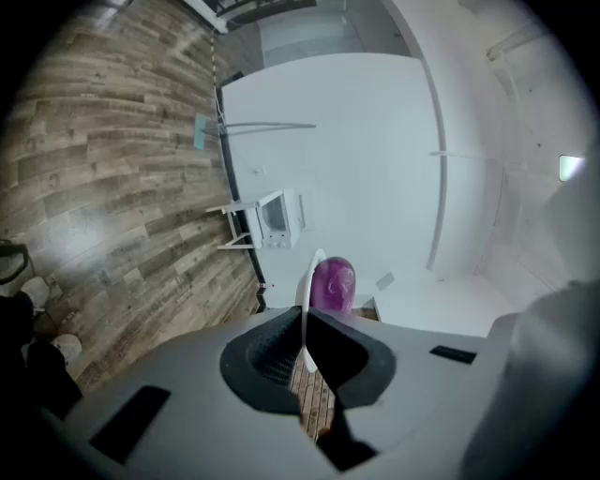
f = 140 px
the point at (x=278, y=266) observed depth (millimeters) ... 1610
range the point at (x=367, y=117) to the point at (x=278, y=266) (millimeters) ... 1708
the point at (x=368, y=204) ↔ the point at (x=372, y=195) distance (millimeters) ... 90
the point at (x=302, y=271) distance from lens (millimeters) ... 1584
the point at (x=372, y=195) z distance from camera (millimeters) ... 1148
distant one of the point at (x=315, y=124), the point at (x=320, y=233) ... point at (x=320, y=233)
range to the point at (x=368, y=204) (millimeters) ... 1186
